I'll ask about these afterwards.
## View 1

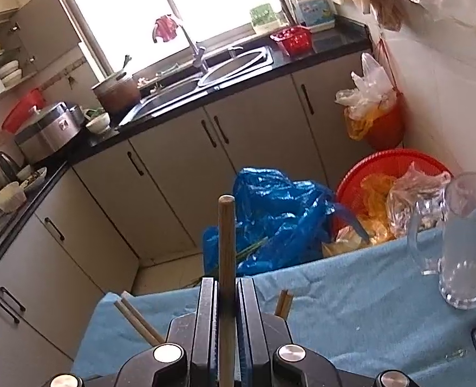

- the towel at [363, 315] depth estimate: 0.39 metres
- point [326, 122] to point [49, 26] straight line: 1.63 metres
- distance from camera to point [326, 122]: 1.30 metres
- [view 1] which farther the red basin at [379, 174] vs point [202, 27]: point [202, 27]
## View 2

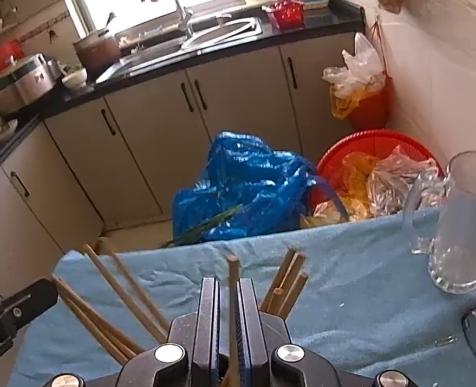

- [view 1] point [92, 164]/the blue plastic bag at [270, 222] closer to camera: the blue plastic bag at [270, 222]
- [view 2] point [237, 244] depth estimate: 0.48 metres
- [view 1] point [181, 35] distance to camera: 1.70 metres
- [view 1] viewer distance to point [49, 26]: 1.54 metres
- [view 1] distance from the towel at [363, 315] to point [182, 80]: 1.56 metres
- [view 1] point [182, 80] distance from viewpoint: 1.68 metres
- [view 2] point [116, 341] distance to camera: 0.21 metres
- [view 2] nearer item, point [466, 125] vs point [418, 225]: point [418, 225]
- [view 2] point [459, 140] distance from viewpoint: 0.62 metres
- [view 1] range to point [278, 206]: 0.78 metres
